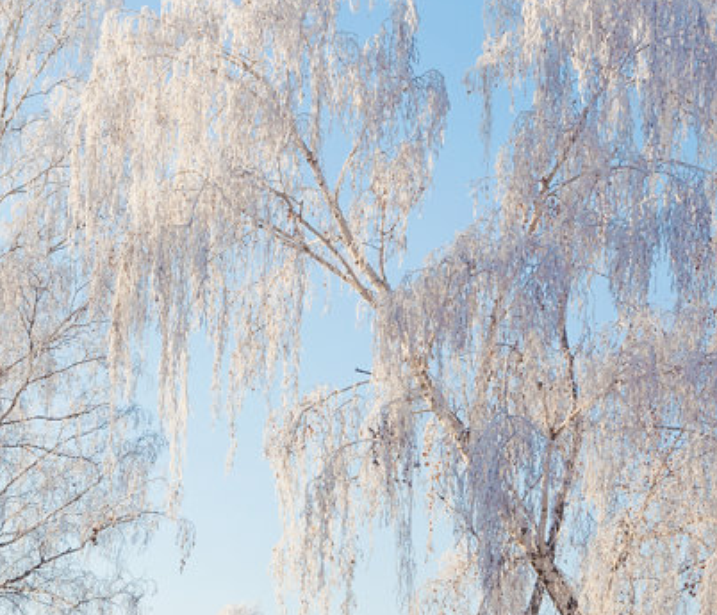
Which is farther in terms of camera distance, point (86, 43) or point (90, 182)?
point (86, 43)

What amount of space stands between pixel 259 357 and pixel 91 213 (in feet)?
6.50

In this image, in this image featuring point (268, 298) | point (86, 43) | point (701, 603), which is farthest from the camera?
point (86, 43)

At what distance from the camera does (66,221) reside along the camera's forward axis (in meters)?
13.5

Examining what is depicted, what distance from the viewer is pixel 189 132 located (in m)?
12.1

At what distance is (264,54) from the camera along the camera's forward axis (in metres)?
12.3

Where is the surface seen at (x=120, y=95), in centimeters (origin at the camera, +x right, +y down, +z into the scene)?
(-212, -188, 1207)

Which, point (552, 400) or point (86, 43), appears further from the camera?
point (86, 43)

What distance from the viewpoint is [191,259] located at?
11318 millimetres

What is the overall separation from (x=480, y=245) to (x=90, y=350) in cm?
471

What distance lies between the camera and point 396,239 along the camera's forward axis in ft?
41.4

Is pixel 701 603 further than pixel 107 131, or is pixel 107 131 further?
pixel 107 131

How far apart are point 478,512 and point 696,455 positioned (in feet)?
5.39

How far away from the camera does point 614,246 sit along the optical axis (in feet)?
35.6

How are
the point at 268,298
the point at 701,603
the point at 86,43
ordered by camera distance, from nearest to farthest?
the point at 701,603, the point at 268,298, the point at 86,43

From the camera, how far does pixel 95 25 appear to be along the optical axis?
1466 cm

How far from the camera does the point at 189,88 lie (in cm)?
1211

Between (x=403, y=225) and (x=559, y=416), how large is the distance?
2.55 m

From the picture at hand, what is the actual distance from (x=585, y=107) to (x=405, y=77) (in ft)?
5.66

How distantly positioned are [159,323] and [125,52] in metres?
2.60

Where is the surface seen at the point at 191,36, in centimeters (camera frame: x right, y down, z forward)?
(-151, -244, 1234)

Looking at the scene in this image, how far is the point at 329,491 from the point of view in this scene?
11.3m

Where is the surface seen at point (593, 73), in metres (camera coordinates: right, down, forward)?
(1.97, -1.96, 11.65)
